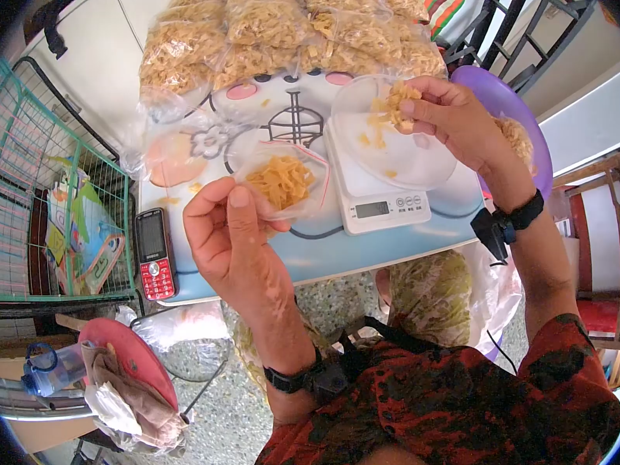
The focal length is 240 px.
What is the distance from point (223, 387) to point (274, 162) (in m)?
0.892

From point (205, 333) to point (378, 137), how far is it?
2.352ft

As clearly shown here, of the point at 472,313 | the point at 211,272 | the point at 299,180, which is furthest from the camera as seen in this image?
the point at 472,313

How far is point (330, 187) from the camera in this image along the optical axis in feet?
1.081

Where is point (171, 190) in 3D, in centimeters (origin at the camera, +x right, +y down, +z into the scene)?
(-20.3, -6.2, 30.8)

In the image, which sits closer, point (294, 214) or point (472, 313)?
point (294, 214)

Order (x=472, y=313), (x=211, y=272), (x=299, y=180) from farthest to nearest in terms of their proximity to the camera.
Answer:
(x=472, y=313)
(x=299, y=180)
(x=211, y=272)

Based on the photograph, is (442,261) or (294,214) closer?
(294,214)

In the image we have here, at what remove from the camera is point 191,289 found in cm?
29.5

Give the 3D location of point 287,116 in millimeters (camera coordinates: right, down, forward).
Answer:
(-36, -182, 346)

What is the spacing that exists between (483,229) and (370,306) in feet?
2.205

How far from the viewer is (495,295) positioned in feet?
1.128

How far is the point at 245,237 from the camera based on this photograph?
0.170 meters

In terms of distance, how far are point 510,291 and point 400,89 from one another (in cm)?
59.3

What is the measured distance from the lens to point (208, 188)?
0.169m

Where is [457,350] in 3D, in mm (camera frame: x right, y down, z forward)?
(204, 166, 260)

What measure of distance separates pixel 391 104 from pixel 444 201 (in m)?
0.215

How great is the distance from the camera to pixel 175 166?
0.310 meters

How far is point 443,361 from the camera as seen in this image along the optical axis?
0.244m

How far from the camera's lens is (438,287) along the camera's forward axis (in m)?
0.366

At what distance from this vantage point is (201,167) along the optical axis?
12.29 inches

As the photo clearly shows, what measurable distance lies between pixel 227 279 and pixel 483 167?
0.279 metres
